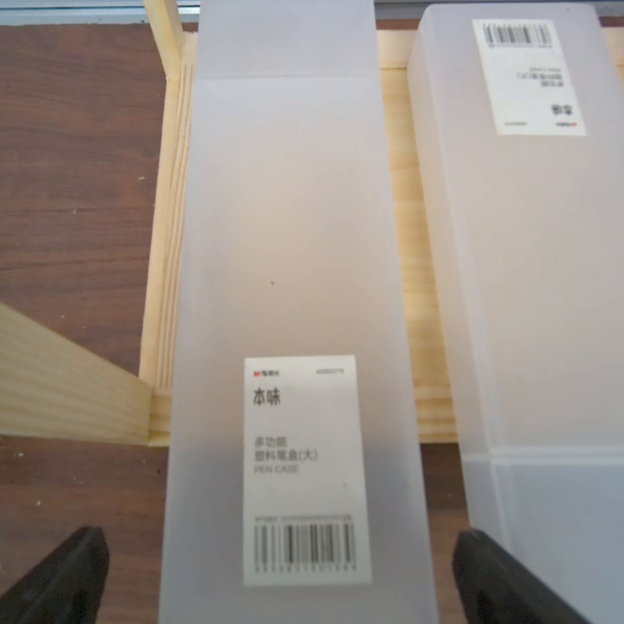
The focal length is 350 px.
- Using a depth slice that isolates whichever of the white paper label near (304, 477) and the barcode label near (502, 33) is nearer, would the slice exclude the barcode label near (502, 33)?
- Yes.
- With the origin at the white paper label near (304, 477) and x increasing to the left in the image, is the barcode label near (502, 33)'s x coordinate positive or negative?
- Negative.
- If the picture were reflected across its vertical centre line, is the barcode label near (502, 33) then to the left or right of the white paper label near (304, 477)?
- Left.
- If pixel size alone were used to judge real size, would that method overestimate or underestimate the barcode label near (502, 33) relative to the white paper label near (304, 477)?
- Underestimate.
